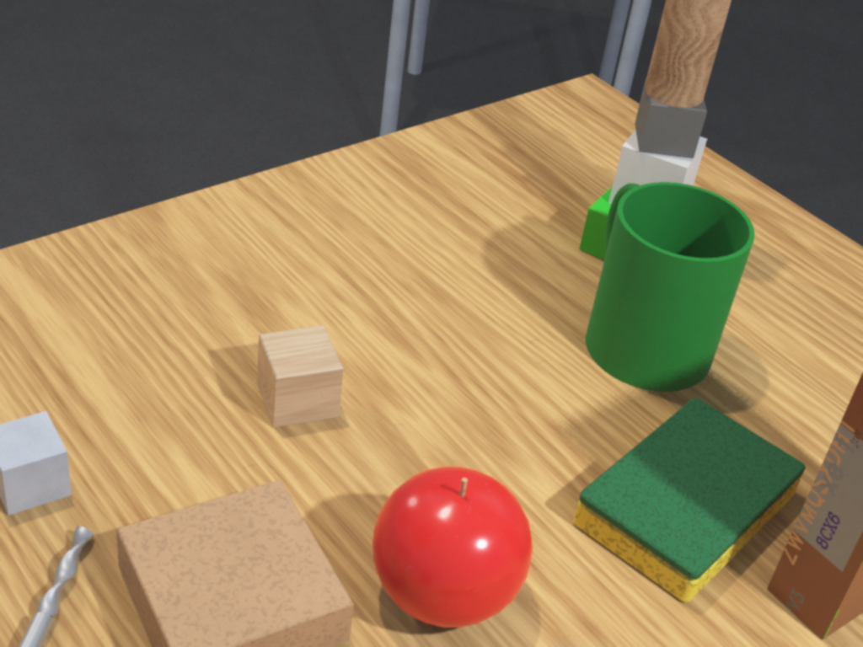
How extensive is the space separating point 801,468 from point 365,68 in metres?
1.96

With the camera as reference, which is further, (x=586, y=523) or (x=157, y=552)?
(x=586, y=523)

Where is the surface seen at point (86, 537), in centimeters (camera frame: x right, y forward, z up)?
(-16.8, 60.9, -10.4)

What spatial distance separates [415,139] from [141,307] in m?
0.28

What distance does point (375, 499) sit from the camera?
661mm

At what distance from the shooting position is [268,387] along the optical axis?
69.1cm

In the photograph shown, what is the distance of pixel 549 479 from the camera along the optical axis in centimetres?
68.6

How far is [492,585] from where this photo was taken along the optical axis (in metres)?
0.56

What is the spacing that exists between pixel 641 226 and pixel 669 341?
80 mm

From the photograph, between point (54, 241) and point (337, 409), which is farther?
point (54, 241)

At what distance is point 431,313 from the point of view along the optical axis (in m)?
0.79

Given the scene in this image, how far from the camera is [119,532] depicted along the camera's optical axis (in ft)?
1.93

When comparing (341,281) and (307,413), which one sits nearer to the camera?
(307,413)

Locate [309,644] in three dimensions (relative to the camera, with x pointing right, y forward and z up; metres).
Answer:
(-0.056, 0.574, -0.147)

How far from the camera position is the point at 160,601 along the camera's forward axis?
1.838 feet

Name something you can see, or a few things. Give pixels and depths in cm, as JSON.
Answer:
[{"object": "box", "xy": [234, 575], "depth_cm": 57.6}, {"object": "cube", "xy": [32, 463], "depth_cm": 61.1}]

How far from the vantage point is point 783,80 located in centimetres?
269.2

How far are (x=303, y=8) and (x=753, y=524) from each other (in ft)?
7.33
